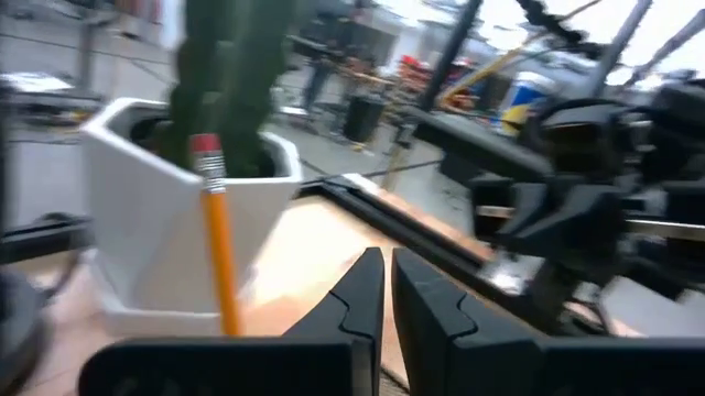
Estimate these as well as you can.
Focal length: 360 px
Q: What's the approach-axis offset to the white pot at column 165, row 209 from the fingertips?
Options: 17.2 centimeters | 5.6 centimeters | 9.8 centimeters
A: 9.8 centimeters
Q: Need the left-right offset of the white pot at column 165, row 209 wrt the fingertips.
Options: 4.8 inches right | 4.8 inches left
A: 4.8 inches left
